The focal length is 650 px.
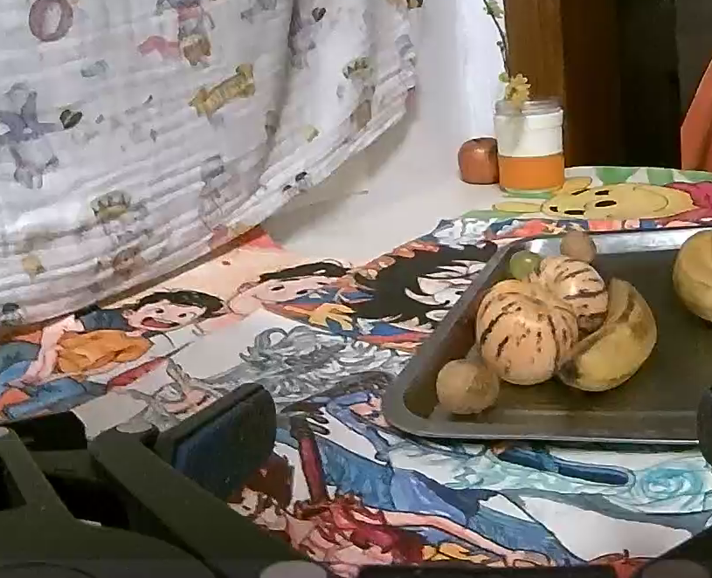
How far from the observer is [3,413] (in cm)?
35.2

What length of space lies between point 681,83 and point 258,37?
64.7cm

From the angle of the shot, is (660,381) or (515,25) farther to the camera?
(515,25)

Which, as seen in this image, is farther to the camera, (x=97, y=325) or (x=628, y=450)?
(x=97, y=325)

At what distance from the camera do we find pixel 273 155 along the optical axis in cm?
59.9

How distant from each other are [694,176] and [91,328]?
0.64m

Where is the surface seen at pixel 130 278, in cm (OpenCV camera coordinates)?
(-18.2, -0.5, 50.4)

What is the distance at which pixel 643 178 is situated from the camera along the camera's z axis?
27.30 inches

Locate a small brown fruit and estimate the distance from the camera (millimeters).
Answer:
[468, 387], 298 millimeters

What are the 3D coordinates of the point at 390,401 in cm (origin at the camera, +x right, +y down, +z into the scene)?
(1.5, 5.3, 31.0)

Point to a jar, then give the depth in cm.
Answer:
(529, 147), 70.5 cm

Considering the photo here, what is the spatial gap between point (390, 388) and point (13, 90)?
32.8 centimetres

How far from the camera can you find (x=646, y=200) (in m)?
0.63

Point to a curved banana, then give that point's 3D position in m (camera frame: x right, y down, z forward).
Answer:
(619, 356), at (0.123, 0.034, 0.290)

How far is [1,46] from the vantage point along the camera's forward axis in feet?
1.27

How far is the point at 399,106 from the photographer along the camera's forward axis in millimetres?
717

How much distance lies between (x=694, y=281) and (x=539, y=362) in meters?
0.11

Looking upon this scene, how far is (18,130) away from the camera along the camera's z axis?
16.14 inches

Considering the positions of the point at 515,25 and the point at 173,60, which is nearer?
the point at 173,60

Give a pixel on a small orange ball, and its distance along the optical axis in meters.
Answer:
[480, 160], 0.783 meters

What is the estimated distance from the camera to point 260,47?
548 mm
